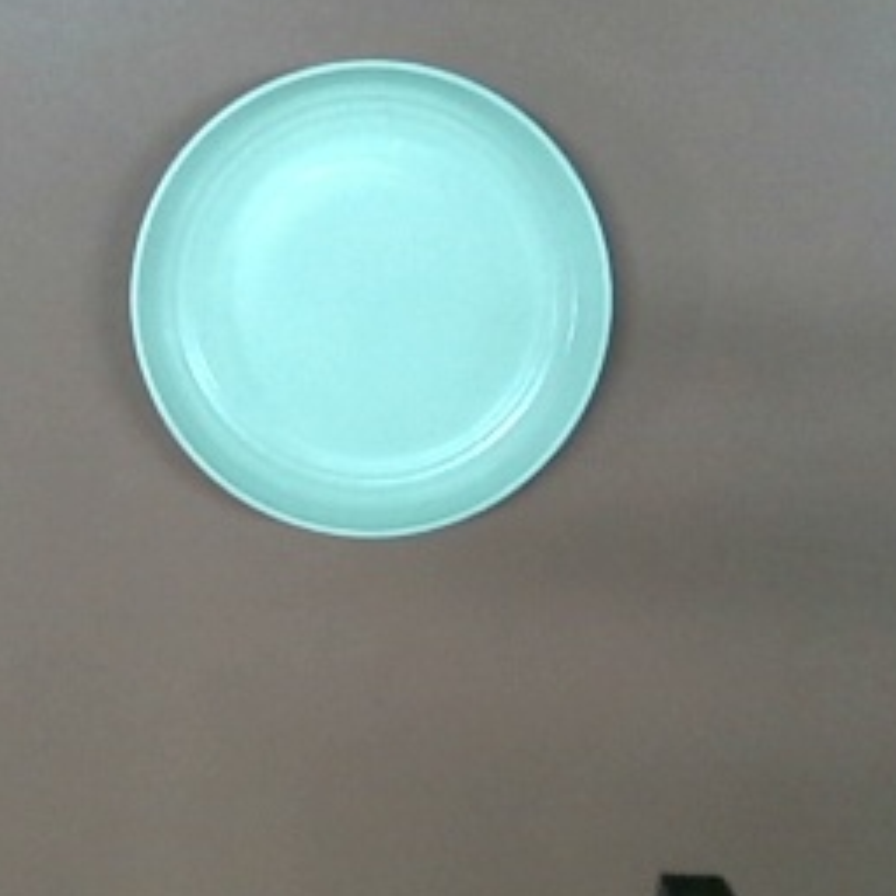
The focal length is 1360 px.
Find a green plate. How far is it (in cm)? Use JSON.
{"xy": [369, 299], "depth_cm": 58.5}
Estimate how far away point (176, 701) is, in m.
0.631
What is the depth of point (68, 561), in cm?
61.7
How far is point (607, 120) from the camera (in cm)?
57.0
